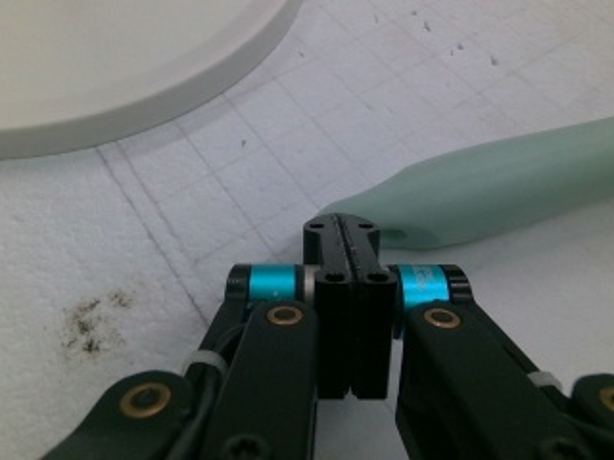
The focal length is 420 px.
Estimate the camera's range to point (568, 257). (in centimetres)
12.8cm
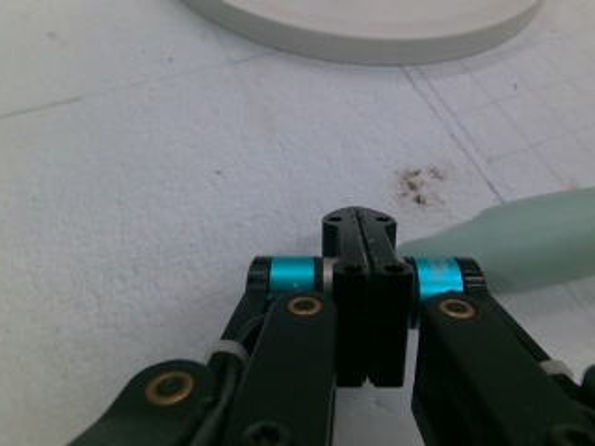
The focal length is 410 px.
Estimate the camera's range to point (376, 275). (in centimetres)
7.3cm
